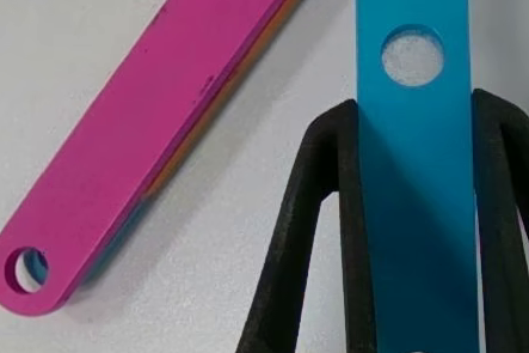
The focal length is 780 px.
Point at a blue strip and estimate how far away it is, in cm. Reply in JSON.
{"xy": [413, 77], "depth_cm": 12.7}
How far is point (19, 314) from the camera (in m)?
0.16
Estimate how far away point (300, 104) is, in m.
0.17
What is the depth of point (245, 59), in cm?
16.3
